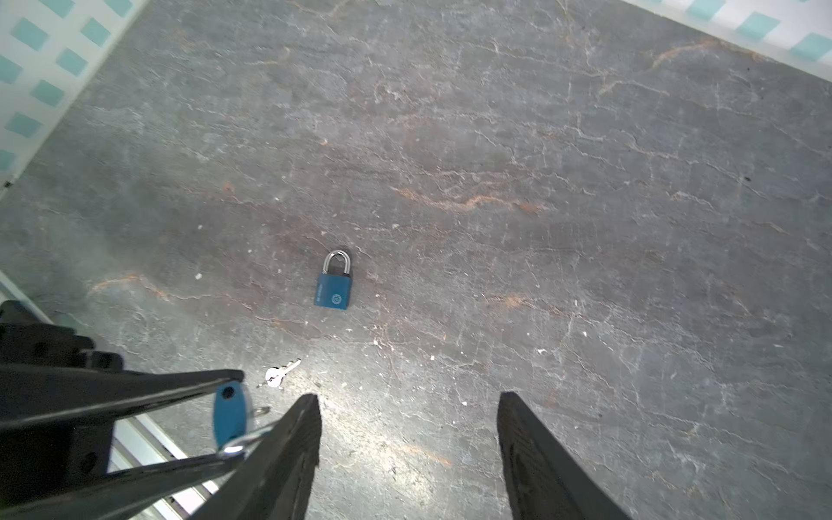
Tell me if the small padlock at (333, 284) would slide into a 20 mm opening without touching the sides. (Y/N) N
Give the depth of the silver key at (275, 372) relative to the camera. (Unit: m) Depth: 0.332 m.
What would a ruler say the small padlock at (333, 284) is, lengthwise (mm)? Approximately 65 mm.
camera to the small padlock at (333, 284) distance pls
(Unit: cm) About 32.8 cm.
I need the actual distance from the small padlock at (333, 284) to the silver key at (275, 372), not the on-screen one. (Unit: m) roughly 0.116 m
